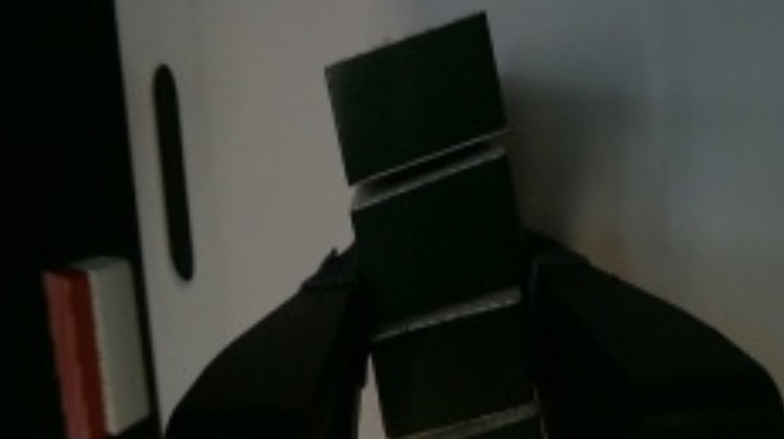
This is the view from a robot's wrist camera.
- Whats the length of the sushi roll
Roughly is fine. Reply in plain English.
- It measures roughly 35 millimeters.
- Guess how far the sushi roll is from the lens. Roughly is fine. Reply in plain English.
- That's 113 millimeters.
